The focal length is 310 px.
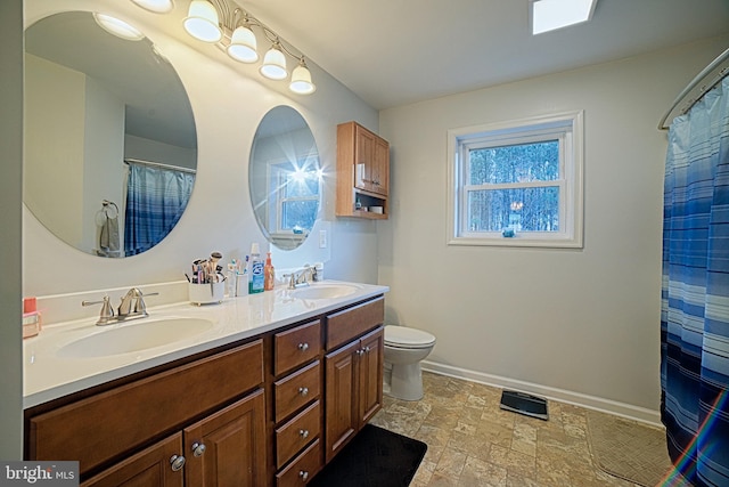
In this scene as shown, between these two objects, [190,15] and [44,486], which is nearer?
[44,486]

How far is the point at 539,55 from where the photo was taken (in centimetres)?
198

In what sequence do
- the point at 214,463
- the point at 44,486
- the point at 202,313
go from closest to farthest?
the point at 44,486 → the point at 214,463 → the point at 202,313

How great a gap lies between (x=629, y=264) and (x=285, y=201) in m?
2.25

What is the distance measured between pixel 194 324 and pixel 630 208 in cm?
257

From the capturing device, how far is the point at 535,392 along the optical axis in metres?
2.27

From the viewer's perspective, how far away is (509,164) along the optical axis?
2490mm

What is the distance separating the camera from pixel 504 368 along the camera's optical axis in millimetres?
2391

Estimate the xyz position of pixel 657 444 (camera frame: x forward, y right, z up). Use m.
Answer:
(1.74, 1.66, -1.13)

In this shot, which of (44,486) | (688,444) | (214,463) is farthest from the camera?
(688,444)

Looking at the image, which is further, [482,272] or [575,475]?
[482,272]

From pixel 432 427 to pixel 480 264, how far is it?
1236mm

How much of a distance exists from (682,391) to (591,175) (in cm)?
133

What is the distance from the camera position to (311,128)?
2080mm

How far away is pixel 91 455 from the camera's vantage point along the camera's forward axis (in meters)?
0.67

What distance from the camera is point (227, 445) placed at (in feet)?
3.11

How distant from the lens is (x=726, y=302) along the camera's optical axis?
3.61 feet

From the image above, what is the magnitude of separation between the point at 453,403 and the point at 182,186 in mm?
2129

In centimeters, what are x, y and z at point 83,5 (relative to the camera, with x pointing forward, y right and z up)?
(107, -98, 83)

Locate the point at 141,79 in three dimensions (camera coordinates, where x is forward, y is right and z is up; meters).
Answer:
(1.24, -0.90, 0.66)

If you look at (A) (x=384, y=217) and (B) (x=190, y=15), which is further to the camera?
(A) (x=384, y=217)

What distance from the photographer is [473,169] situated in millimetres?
2641

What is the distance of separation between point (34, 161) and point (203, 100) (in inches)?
26.7
